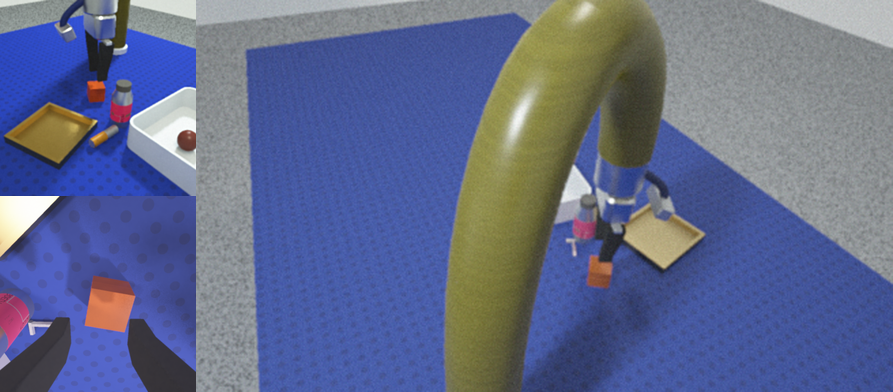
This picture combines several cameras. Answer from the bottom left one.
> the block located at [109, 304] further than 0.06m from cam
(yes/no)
Yes.
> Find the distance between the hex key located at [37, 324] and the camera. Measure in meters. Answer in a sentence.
The camera is 0.185m from the hex key located at [37, 324].
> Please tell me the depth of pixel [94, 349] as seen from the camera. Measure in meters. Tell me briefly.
Somewhere near 0.205m.
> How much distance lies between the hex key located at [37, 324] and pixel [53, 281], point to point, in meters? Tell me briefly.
roughly 0.055m
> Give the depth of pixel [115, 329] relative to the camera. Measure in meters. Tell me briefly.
About 0.149m.
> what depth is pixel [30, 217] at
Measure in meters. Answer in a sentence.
It's roughly 0.132m from the lens.
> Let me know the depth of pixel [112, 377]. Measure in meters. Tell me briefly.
About 0.223m from the camera.
